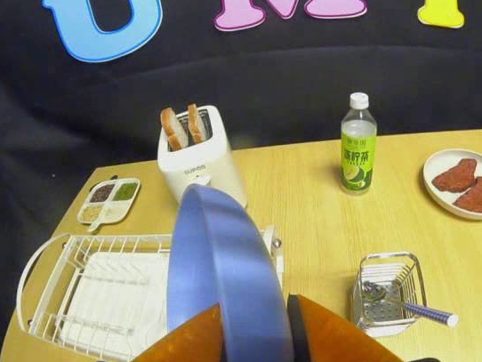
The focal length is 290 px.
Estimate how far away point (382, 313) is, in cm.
32.1
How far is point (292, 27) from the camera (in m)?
0.55
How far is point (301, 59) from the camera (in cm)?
61.1
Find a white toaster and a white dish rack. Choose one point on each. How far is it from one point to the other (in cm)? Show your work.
White toaster: at (200, 164), depth ≈ 42.8 cm
White dish rack: at (101, 307), depth ≈ 38.6 cm
Difference across the image ≈ 32.1 cm
Depth difference = 42.8 - 38.6 = 4.2 cm
Total distance = √(difference across the image² + depth difference²) = √(32.1² + 4.2²) = 32.4 cm
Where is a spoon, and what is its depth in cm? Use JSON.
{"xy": [373, 291], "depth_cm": 34.5}
